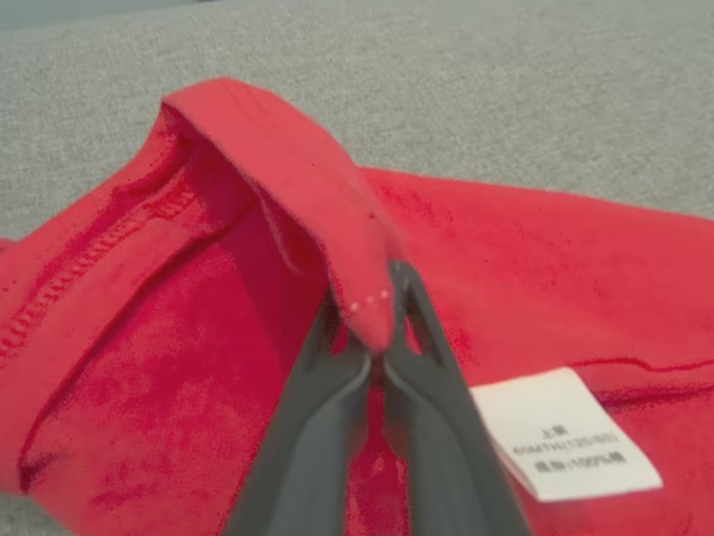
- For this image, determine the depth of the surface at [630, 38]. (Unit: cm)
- About 26 cm.
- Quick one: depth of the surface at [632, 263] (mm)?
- About 166 mm from the camera.
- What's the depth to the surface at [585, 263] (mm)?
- 164 mm or so.
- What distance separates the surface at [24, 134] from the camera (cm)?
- The surface at [24, 134] sits about 19 cm away.
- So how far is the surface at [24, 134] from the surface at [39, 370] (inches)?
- Close to 4 in.
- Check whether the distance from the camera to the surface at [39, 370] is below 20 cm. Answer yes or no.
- Yes
